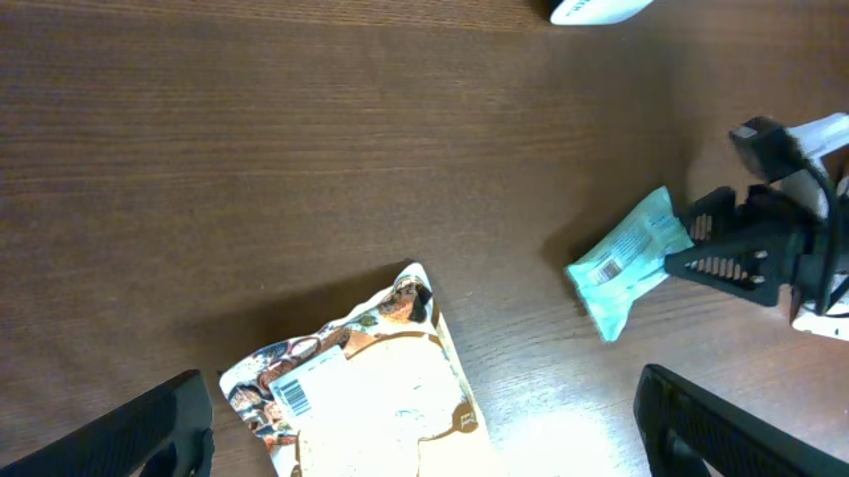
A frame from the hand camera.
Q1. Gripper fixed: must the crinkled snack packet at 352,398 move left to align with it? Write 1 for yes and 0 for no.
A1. 0

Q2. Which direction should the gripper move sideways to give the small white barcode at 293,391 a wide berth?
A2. right

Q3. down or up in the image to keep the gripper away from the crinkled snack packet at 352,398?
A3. up

